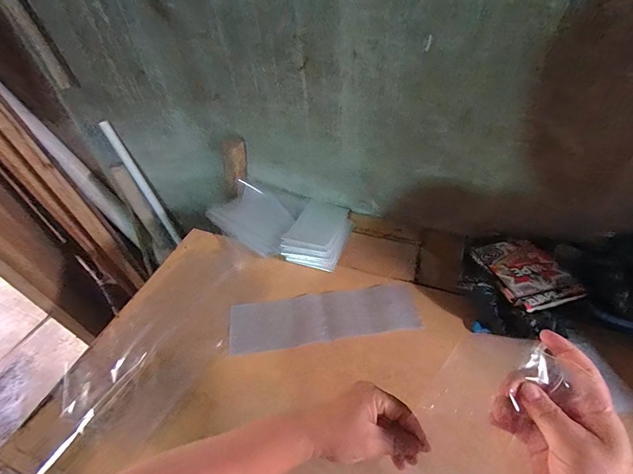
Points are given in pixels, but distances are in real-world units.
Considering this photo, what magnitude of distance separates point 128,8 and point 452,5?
26.65 inches

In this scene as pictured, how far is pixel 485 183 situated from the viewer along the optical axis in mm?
707

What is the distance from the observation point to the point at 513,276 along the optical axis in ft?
2.117

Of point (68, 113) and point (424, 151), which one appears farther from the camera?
point (68, 113)

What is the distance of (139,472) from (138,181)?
1083 millimetres

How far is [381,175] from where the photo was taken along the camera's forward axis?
78.7 centimetres

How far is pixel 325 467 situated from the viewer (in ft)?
1.621

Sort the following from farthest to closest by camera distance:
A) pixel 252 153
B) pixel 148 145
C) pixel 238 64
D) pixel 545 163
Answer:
1. pixel 148 145
2. pixel 252 153
3. pixel 238 64
4. pixel 545 163

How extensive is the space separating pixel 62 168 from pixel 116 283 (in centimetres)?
93.4

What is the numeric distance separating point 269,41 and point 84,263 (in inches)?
67.54

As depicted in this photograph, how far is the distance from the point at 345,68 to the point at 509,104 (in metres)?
0.302

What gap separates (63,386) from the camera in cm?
57.8

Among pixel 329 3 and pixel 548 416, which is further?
pixel 329 3

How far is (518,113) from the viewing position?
59.9 centimetres

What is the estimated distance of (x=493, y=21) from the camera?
527 mm

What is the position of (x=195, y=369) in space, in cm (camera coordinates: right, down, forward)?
(-21.3, 23.2, 59.8)

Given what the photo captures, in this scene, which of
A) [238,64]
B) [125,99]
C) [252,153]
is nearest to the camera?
[238,64]

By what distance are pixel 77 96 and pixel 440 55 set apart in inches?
38.23

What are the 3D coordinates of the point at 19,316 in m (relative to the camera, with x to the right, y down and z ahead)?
(-1.577, 0.421, 1.810)

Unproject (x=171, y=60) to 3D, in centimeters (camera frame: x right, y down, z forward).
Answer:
(-34.7, -42.3, 81.6)

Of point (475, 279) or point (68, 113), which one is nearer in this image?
point (475, 279)

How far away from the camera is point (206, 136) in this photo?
0.949m

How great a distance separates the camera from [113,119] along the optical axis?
40.66 inches
